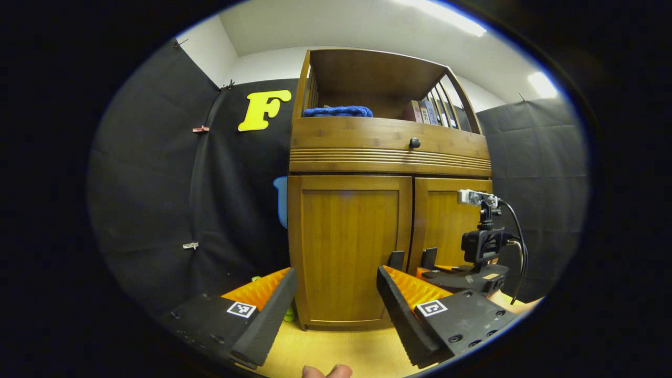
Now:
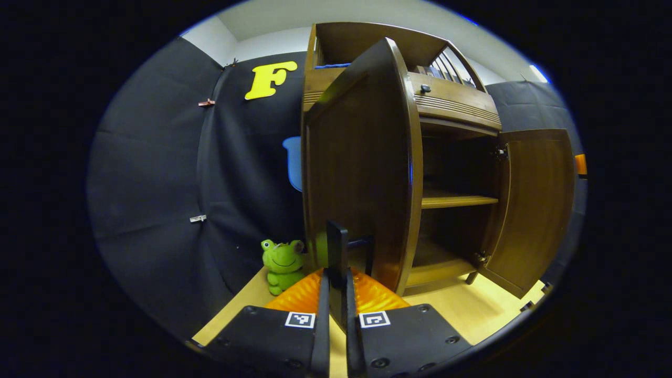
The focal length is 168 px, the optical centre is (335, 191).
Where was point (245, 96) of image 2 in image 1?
[239, 127]
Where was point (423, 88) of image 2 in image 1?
[412, 142]
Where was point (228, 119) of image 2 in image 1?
[221, 149]
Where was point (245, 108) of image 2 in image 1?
[238, 140]
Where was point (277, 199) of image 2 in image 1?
[266, 234]
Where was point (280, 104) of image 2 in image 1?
[272, 138]
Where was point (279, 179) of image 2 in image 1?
[268, 216]
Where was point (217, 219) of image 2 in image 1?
[209, 248]
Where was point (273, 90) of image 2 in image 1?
[265, 123]
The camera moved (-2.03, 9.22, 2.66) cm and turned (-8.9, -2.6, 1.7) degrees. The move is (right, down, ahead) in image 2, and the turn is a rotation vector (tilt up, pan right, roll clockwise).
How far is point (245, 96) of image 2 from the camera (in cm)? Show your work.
Match in image 1: (239, 127)
Lens distortion: too large to triangulate
Depth ~ 70.4 cm
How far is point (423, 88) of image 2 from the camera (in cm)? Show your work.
Match in image 1: (412, 142)
Lens distortion: too large to triangulate
Depth ~ 28.2 cm
